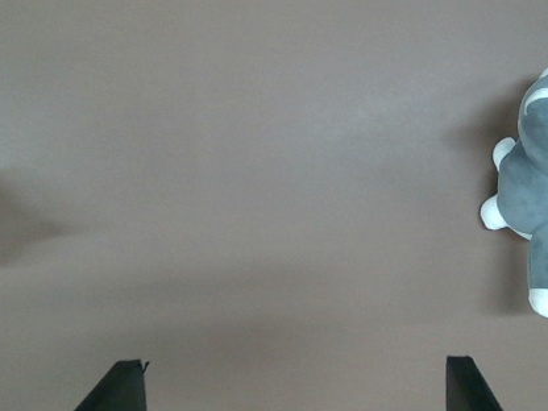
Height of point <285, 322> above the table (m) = 0.000
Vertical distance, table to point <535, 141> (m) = 0.119
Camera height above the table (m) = 0.621
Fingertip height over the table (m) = 0.457
